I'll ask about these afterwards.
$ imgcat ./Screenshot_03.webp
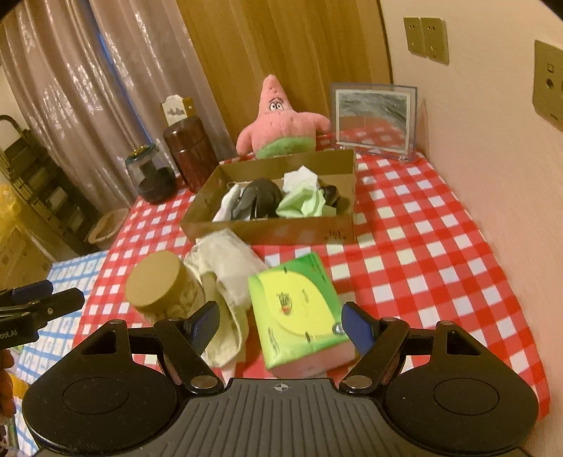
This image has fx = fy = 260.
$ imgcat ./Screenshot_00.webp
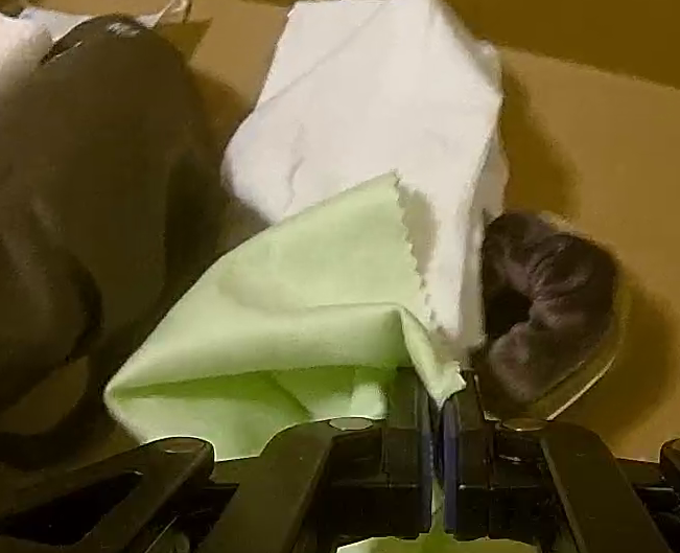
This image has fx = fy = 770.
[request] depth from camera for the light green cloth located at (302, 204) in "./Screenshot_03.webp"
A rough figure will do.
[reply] 45 cm
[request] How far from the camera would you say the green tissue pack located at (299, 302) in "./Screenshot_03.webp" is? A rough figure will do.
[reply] 28 cm
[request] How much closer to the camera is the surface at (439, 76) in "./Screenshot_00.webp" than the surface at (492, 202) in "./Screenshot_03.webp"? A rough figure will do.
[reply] 11 cm
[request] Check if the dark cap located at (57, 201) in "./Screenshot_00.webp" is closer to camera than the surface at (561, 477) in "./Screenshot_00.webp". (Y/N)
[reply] N
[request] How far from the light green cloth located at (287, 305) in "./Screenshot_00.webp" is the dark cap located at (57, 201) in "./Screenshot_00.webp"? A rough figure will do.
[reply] 5 cm
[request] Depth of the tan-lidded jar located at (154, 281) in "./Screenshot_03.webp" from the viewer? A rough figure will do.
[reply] 30 cm
